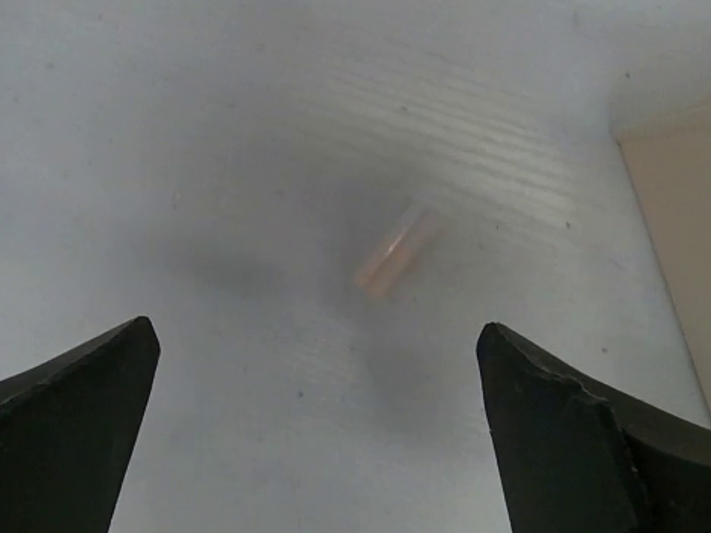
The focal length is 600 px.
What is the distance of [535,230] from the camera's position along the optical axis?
0.220 metres

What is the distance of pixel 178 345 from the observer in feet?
0.777

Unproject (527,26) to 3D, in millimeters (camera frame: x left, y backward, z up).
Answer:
(-60, -210, 84)

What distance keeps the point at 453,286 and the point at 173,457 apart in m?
0.135

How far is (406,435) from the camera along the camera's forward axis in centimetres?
23.5

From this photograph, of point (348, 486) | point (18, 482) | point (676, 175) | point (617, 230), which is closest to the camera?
point (18, 482)

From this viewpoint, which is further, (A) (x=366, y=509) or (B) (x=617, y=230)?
(A) (x=366, y=509)

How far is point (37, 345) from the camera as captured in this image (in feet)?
0.792

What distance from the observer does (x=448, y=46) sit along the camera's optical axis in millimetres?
213

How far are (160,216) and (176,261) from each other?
1.9 cm

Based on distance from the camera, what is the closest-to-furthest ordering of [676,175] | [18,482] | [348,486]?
[18,482] < [676,175] < [348,486]

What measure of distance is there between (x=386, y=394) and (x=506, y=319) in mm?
54

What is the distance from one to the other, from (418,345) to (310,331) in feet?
0.138

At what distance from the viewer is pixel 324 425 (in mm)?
237

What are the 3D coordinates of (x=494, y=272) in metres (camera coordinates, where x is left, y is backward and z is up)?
(-0.052, -0.223, -0.002)

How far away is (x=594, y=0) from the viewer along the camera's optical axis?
0.207 metres

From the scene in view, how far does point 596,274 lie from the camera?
0.220 meters

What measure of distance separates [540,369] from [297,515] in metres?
0.168

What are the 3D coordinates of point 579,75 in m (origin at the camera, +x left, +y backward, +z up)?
(-0.079, -0.211, 0.067)

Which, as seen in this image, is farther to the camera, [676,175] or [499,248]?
[499,248]

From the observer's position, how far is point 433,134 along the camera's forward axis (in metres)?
0.217

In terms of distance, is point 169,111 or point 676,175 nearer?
point 676,175

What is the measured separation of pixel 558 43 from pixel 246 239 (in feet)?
0.436
